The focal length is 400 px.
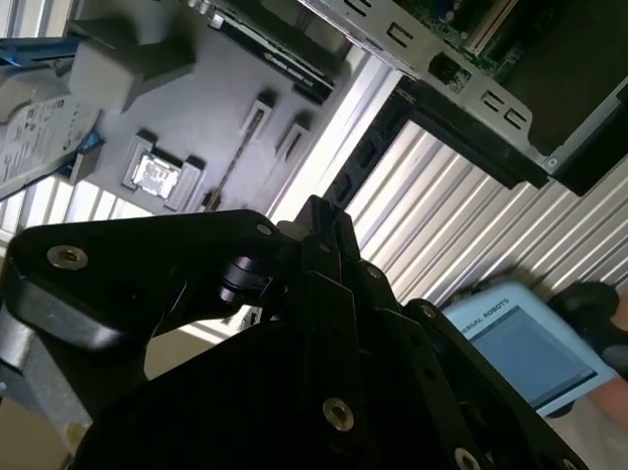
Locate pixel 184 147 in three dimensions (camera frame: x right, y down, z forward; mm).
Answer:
(-118, -79, 359)

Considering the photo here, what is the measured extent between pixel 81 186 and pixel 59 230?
14.17 inches

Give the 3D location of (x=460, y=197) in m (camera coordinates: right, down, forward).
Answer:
(0.145, -0.037, 0.393)

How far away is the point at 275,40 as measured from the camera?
25.5 cm

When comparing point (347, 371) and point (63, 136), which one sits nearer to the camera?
point (347, 371)

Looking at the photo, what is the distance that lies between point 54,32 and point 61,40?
84mm

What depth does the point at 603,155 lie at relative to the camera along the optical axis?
198 millimetres

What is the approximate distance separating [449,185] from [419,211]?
1.50 inches

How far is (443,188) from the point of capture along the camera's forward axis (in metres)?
0.388

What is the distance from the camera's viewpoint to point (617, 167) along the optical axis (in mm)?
377

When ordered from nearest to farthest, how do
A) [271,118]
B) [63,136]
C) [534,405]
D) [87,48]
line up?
[87,48] → [63,136] → [271,118] → [534,405]

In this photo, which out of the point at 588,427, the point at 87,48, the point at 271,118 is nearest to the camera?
the point at 87,48

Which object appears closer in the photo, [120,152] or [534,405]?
[120,152]

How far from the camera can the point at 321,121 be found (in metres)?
0.350

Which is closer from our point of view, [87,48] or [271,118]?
[87,48]

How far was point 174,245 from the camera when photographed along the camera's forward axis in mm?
87

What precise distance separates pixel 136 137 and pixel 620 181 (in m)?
0.458

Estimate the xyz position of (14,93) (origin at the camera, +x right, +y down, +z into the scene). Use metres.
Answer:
(-0.170, -0.080, 0.221)

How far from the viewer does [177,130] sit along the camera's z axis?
1.155ft

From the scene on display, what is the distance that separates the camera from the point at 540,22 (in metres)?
0.305

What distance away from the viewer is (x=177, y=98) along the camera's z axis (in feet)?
1.110

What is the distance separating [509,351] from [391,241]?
0.638ft

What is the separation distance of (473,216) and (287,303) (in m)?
0.350
